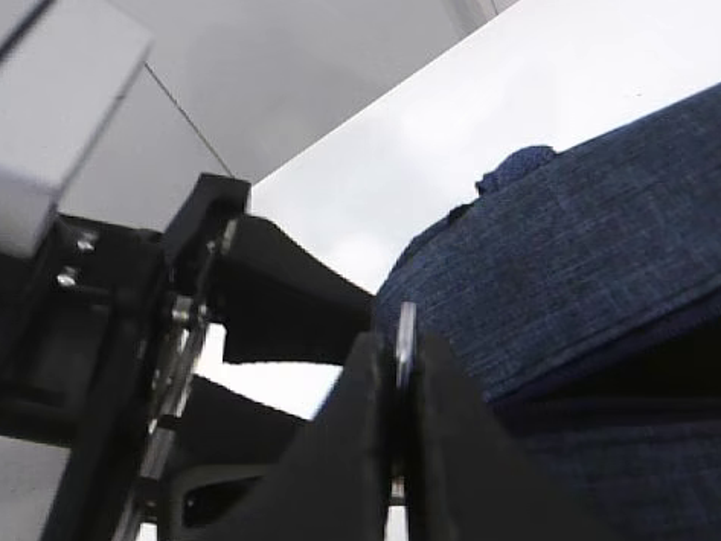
* **the surface at (426, 369) observed depth:** 11 cm
* **further back: the surface at (557, 534) or the surface at (58, 384):** The surface at (58, 384)
* **estimated 3D distance, the surface at (424, 172) to the surface at (557, 534):** 55 cm
* **distance from the surface at (285, 130) to the surface at (426, 369):** 107 cm
* **camera range to the surface at (584, 41):** 62 cm
* **viewer distance to the surface at (651, 107):** 52 cm
* **further back: the surface at (424, 172) or the surface at (285, 130):** The surface at (285, 130)
